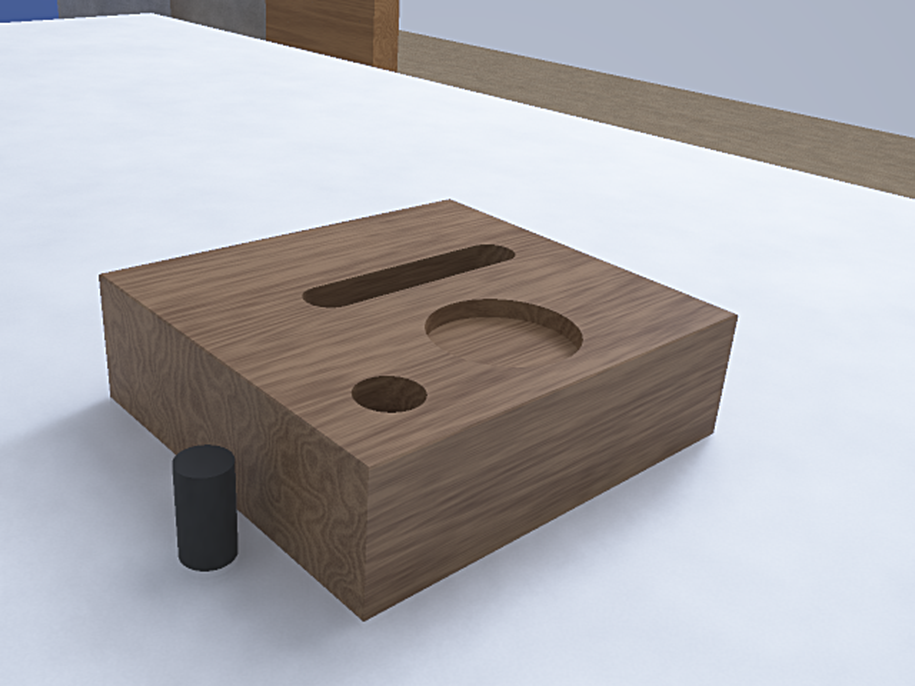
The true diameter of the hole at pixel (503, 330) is 1.8 inches.
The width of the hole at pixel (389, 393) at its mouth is 0.7 inches.
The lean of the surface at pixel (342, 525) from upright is 0 deg.
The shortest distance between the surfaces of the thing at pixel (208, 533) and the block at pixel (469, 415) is 0.3 inches.
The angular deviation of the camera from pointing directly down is 64 deg.
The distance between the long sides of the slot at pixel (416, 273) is 0.6 inches.
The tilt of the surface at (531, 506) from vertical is 0 deg.
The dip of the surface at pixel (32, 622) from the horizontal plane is 0 deg.
